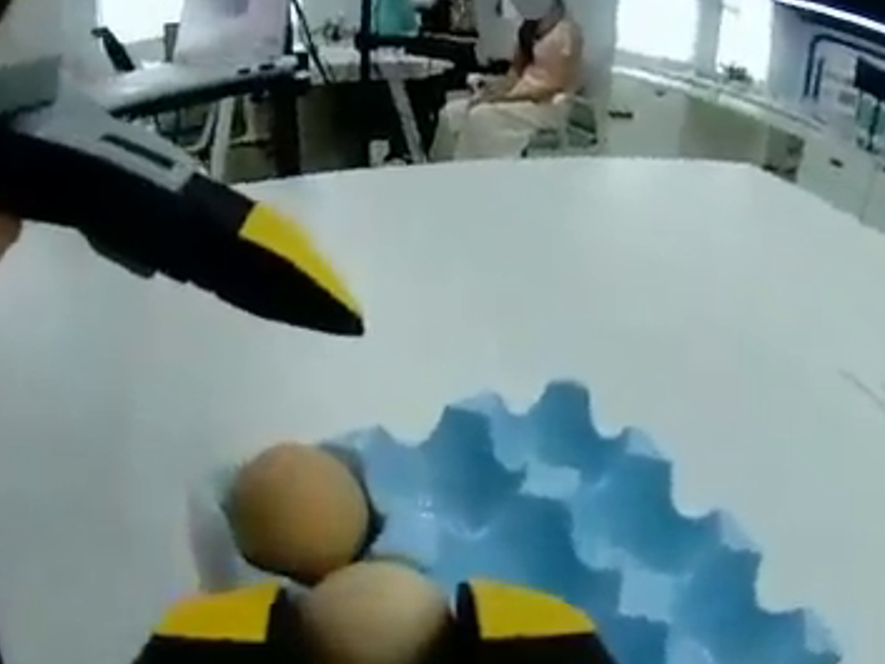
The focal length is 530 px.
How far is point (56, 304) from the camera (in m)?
0.33
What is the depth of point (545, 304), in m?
0.33
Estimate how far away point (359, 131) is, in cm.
206.1
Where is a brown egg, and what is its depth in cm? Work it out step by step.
Position in the image: (297, 504)
Endpoints: (232, 489), (365, 533)
Span in pixels = √((365 − 232)² + (533 − 489)²) = 140 px
Actual span ≈ 3.9 cm
Depth = focal length × actual span / span in pixels = 530 × 3.9 / 140 = 14.8 cm
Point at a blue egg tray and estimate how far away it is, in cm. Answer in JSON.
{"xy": [535, 499], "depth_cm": 15.1}
